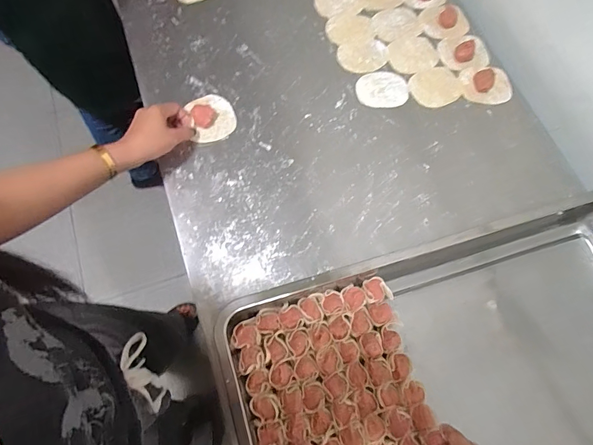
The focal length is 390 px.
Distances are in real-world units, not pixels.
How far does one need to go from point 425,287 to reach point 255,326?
0.24 m

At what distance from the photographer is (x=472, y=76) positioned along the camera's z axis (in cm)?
64.6

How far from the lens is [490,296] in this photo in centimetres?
53.3

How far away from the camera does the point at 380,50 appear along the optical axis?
2.160ft

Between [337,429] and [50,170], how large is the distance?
0.43m

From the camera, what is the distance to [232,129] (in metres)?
0.60

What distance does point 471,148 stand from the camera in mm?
607

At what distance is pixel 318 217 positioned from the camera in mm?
557

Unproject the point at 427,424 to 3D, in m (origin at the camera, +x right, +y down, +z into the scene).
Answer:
(0.150, 0.230, 0.452)

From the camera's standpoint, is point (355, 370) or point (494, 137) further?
point (494, 137)

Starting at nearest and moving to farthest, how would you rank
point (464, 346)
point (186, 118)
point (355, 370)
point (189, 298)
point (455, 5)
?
point (355, 370)
point (464, 346)
point (186, 118)
point (455, 5)
point (189, 298)

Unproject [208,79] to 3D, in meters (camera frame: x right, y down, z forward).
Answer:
(-0.146, -0.237, 0.628)

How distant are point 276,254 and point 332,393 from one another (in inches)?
7.41

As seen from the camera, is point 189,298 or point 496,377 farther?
point 189,298

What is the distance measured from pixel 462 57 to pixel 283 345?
549 millimetres

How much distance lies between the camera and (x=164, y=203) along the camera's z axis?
54.98 inches

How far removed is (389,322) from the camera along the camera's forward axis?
48.6 cm

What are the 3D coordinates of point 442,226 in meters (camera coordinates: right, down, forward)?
(0.210, 0.006, 0.561)

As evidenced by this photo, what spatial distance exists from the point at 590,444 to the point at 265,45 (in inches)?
28.44

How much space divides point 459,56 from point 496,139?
16.0cm

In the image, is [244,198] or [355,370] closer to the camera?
[355,370]

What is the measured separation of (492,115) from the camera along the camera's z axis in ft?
2.05

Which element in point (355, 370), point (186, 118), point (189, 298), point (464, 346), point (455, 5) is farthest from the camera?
point (189, 298)
